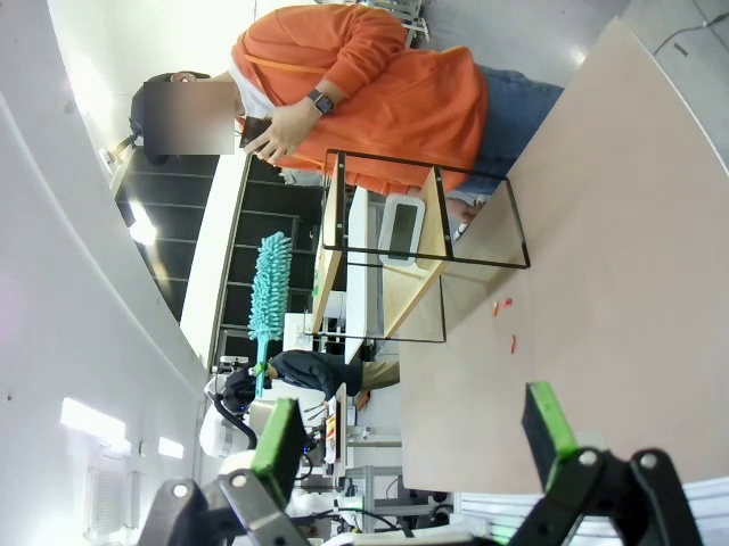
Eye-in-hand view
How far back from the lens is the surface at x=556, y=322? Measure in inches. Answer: 23.0 inches
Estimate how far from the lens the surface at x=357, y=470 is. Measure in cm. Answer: 245.7 centimeters
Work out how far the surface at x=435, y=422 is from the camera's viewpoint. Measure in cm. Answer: 102.2 centimeters
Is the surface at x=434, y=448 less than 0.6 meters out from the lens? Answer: no
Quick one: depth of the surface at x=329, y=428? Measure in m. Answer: 2.445 meters
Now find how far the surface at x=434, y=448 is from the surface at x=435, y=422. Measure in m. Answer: 0.071 meters
